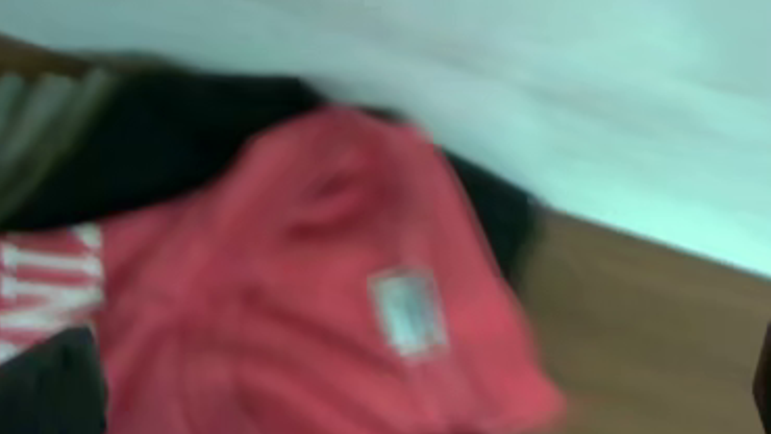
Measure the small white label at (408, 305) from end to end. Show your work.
Actual size ≈ 4.2 cm
Opposite edges: (399, 269), (422, 358)
Size in the image = sqrt((422 - 399)^2 + (358 - 269)^2) = 92 px
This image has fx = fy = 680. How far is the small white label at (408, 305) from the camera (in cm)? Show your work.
Distance = focal length * actual size / size in the image = 680 * 4.2 / 92 = 31.0 cm
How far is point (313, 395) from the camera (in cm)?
29.9
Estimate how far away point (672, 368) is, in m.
0.430
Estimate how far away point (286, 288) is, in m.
0.314
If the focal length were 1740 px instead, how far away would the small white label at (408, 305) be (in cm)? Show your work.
Distance = focal length * actual size / size in the image = 1740 * 4.2 / 92 = 79.4 cm
